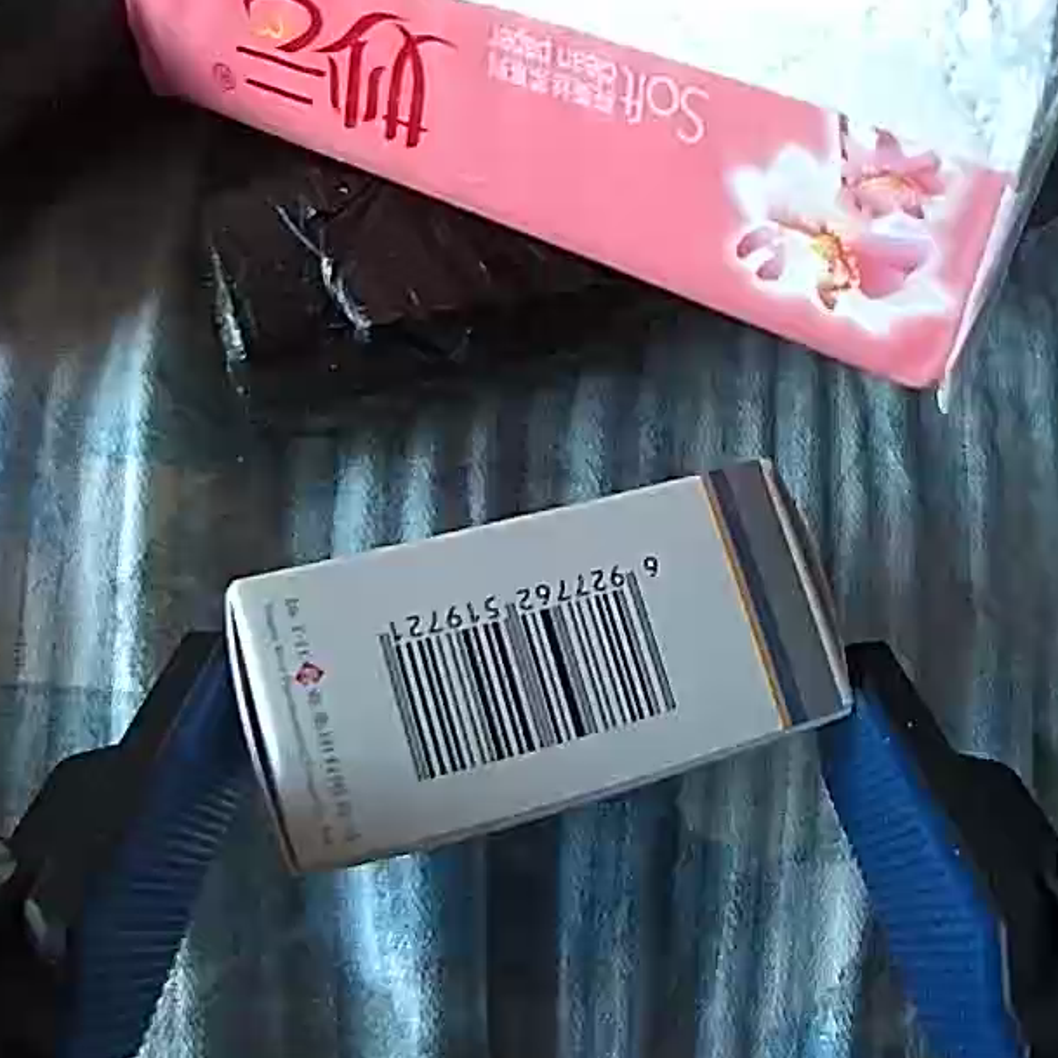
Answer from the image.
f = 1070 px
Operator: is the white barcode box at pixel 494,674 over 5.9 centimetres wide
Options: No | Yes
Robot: No
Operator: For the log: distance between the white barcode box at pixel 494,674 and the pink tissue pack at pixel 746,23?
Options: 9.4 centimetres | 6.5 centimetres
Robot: 6.5 centimetres
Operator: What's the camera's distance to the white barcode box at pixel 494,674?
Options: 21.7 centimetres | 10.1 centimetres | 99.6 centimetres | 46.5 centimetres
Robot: 10.1 centimetres
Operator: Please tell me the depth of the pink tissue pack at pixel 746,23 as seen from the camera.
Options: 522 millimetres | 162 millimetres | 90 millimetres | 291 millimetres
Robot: 90 millimetres
